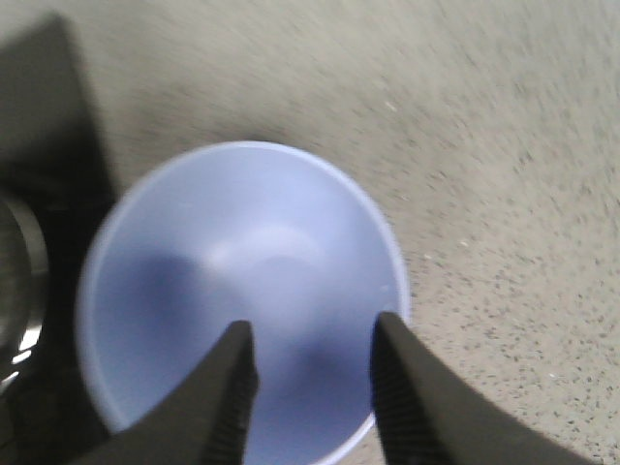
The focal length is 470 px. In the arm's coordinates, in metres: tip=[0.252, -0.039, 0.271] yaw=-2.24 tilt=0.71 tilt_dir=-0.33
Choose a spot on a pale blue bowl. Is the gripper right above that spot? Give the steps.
Pale blue bowl: at (242, 292)
Going straight down, the gripper lands at: (391, 359)
Offset right in the picture ≈ -0.081 m
Offset up in the picture ≈ 0.039 m
Picture right, in the arm's axes = (cos(yaw), sin(yaw)) = (cos(-2.24), sin(-2.24)) = (-0.620, -0.784)
Picture up, in the arm's axes = (-sin(yaw), cos(yaw)) = (0.784, -0.620)
Move = offset right * picture right + offset up * picture up = -0.081 * (-0.620, -0.784) + 0.039 * (0.784, -0.620) = (0.081, 0.039) m
Target = tip + move = (0.252, -0.039) + (0.081, 0.039) = (0.333, 0.000) m
Distance to move = sqrt(0.081^2 + 0.039^2) = 0.090 m
Lined up (within 0.02 m)? 0.090 >= 0.02, so no
